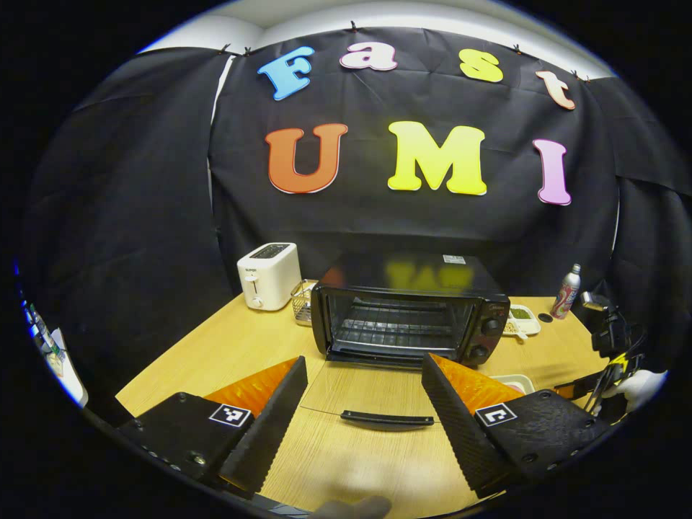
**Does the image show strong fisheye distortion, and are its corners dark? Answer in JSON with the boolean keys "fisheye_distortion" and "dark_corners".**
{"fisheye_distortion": true, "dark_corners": true}

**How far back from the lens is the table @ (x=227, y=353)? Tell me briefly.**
0.400 m, roughly.

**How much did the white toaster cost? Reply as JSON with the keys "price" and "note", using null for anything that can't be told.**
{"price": null, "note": "The photo can't show what the toaster cost."}

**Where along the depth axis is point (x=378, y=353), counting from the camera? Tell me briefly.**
It's about 0.368 m away.

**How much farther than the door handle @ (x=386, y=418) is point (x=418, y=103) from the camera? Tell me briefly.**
Approximately 0.313 m.

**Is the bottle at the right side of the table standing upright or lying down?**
Standing upright

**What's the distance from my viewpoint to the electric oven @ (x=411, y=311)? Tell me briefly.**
Depth: 0.467 m.

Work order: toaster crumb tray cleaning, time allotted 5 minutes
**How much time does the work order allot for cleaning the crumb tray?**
The work order allots 5 minutes.

